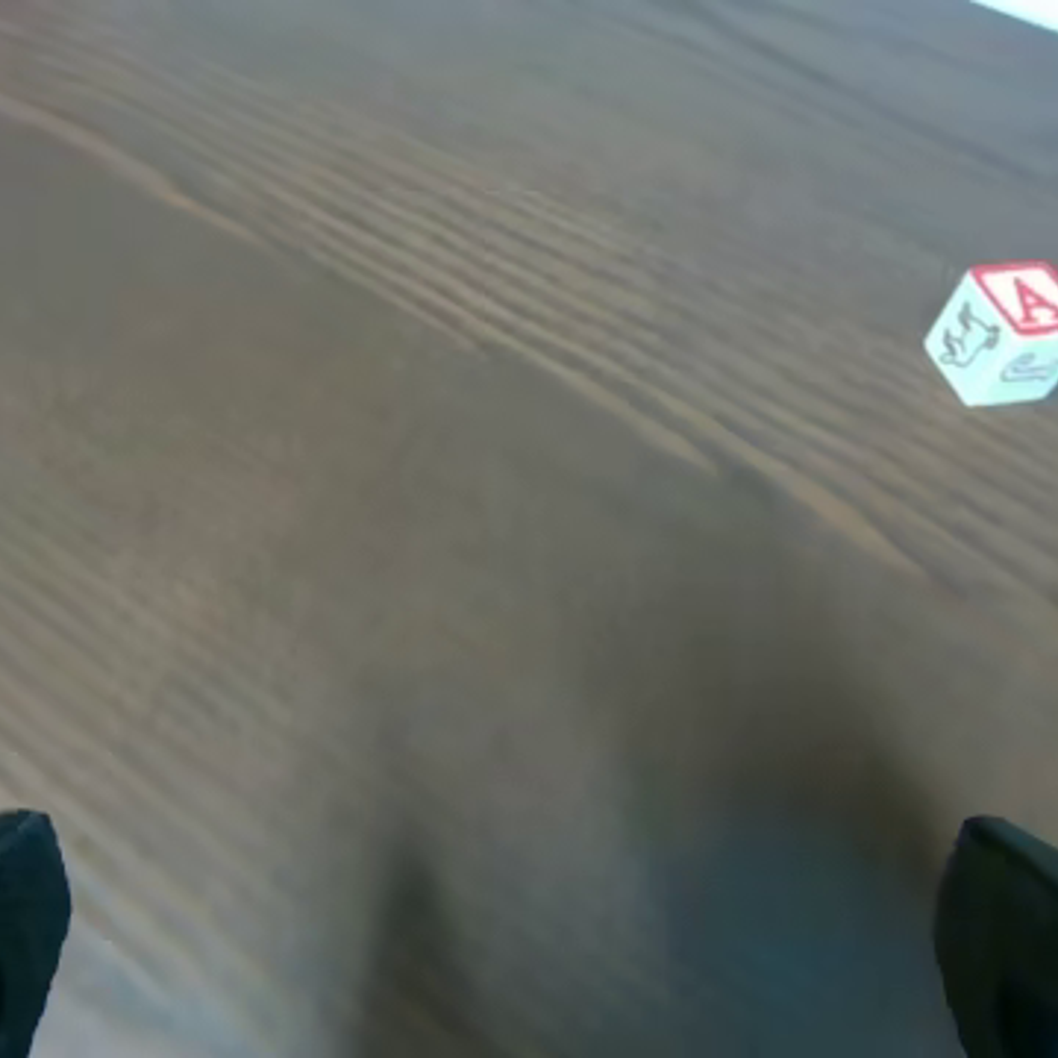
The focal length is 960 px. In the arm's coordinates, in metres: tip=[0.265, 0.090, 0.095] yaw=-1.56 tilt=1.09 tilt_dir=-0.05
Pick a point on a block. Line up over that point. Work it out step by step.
Block: pixel (1012, 333)
Where the gripper would land: (427, 1032)
Offset right in the picture ≈ 0.157 m
Offset up in the picture ≈ 0.177 m
Picture right, in the arm's axes = (cos(yaw), sin(yaw)) = (cos(-1.56), sin(-1.56)) = (0.011, -1.000)
Picture up, in the arm's axes = (-sin(yaw), cos(yaw)) = (1.000, 0.011)
Move = offset right · picture right + offset up · picture up = 0.157 · (0.011, -1.000) + 0.177 · (1.000, 0.011) = (0.179, -0.155) m
Target = tip + move = (0.265, 0.090) + (0.179, -0.155) = (0.444, -0.065) m
Length of the move = √(0.179² + (-0.155)²) = 0.237 m
Already lined up (within 0.02 m)? 0.237 ≥ 0.02, so no
